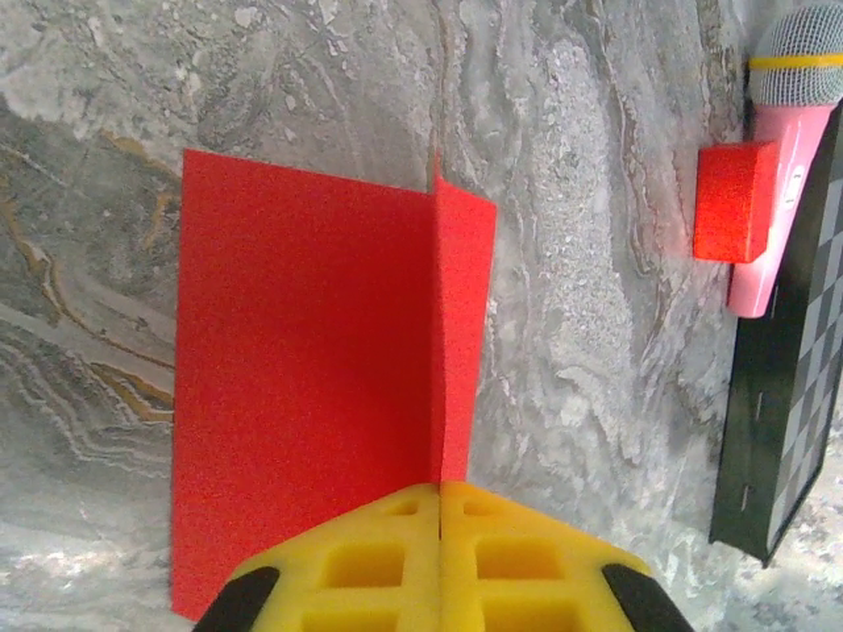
[request] What is the remaining forward travel for the fingers to reach the paper seen at (303, 383) in centimeters? Spell it out.
[reply] three centimetres
[request] Compute the lateral displacement of the paper seen at (303, 383) from the center of the fingertips. Answer in centimeters. Spell it out.
[reply] left by three centimetres
